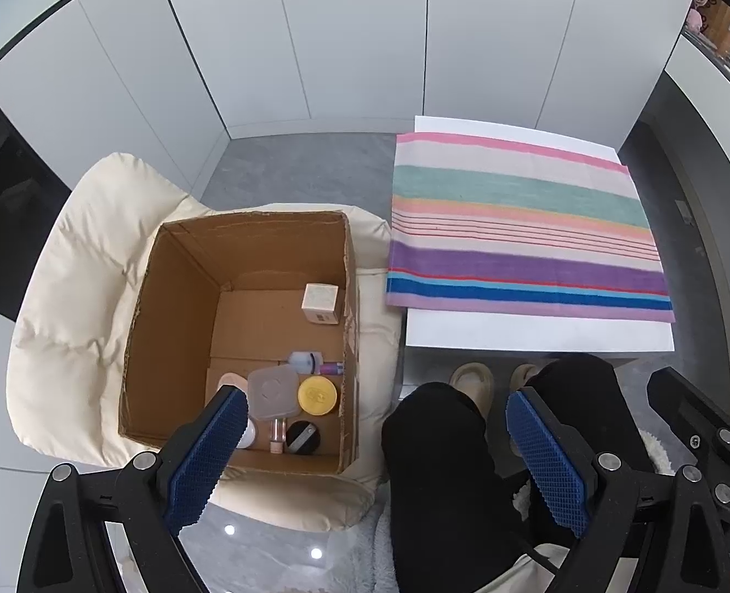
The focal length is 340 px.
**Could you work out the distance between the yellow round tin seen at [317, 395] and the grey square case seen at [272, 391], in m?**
about 0.078 meters

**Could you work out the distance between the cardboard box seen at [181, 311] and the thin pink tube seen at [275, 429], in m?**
about 0.235 meters

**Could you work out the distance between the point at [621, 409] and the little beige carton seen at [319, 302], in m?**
about 0.463 meters

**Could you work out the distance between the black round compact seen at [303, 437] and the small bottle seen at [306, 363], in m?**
about 0.117 meters

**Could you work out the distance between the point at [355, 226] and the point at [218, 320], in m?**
about 0.299 meters

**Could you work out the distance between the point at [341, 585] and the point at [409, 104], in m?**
about 1.417 meters

